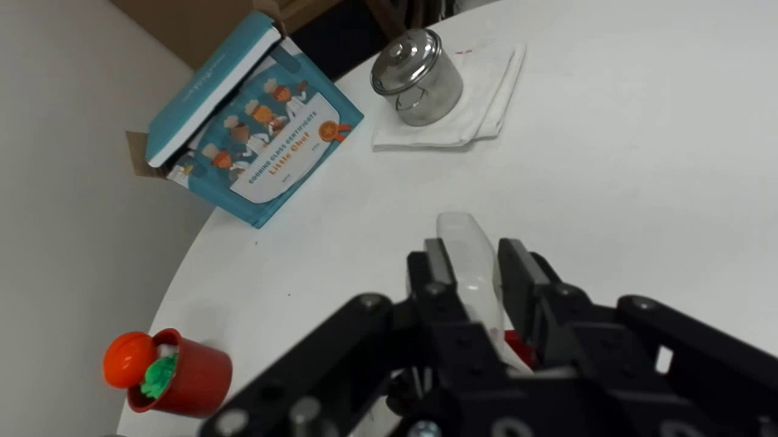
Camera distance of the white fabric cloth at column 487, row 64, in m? 0.555 m
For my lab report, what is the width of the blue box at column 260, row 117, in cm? 22.8 cm
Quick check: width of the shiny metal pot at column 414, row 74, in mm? 113 mm
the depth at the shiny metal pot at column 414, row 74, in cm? 50.4 cm
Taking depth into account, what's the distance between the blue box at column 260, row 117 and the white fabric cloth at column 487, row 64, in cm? 29.7 cm
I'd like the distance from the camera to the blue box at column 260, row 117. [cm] 57.8 cm
